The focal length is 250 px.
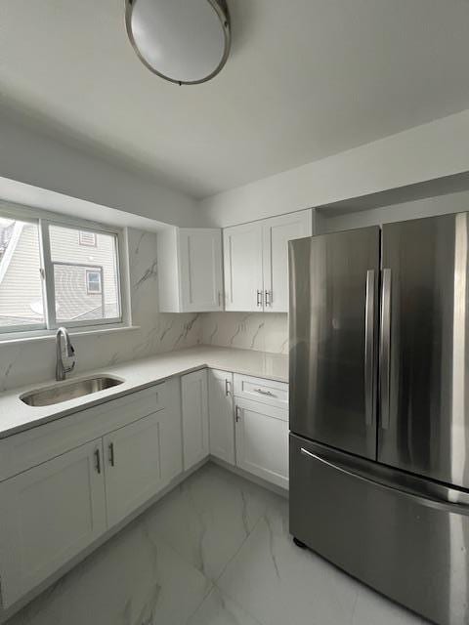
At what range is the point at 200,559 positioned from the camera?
1.38 metres

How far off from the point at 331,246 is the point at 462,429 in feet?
2.97

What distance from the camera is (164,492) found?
6.01 feet

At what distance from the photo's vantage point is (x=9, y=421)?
1.14 m

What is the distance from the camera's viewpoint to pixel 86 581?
1.28 meters

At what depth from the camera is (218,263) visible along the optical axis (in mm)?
2357

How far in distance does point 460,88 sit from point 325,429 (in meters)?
1.74

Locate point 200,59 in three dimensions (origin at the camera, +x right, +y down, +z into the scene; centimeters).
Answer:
(-12, -93, 93)

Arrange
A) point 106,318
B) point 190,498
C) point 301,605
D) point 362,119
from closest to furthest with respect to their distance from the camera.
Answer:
point 301,605, point 362,119, point 190,498, point 106,318

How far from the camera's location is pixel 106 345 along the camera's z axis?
210cm

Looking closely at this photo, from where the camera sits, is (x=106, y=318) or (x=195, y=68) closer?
(x=195, y=68)

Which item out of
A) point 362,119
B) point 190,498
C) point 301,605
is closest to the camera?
point 301,605

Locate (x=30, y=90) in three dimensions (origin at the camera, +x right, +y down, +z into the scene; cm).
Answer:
(-92, -100, 115)

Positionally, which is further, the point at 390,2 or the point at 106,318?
the point at 106,318

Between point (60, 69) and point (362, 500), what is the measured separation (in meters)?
2.30

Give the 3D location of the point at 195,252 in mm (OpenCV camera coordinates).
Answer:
(-352, -548, 2314)

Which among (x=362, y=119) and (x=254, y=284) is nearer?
(x=362, y=119)

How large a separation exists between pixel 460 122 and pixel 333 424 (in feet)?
5.60

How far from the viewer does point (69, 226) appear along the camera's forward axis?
1.93 meters

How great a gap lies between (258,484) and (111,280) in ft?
6.72

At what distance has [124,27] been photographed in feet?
2.93

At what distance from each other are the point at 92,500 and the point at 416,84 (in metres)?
2.62

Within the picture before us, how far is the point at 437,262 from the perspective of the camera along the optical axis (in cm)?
99
